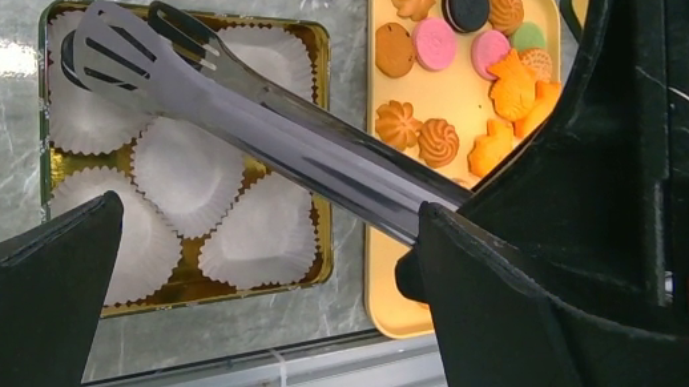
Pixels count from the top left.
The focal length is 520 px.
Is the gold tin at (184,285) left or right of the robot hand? left
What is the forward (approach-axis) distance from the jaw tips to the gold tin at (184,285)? 56 mm
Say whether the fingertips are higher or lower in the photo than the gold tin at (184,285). higher
